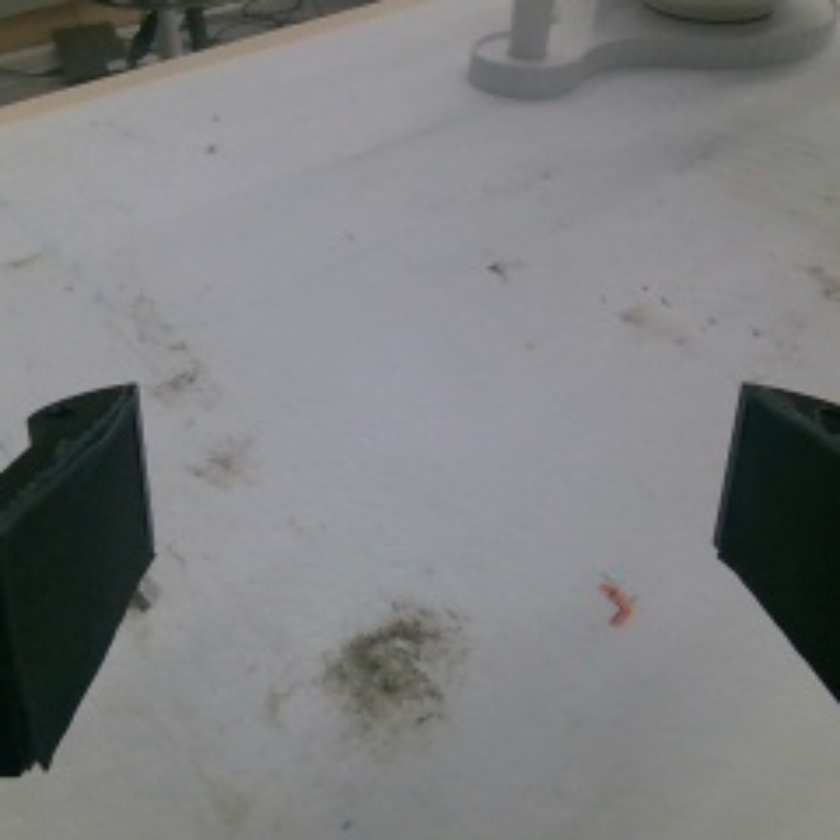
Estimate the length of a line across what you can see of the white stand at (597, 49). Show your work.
True size ≈ 19.4 cm
Edge pixels: (474, 49), (817, 49)
Size in pixels = 817 - 474 = 343 px
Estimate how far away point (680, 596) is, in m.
0.18
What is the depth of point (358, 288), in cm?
27.0
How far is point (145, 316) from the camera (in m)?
0.26
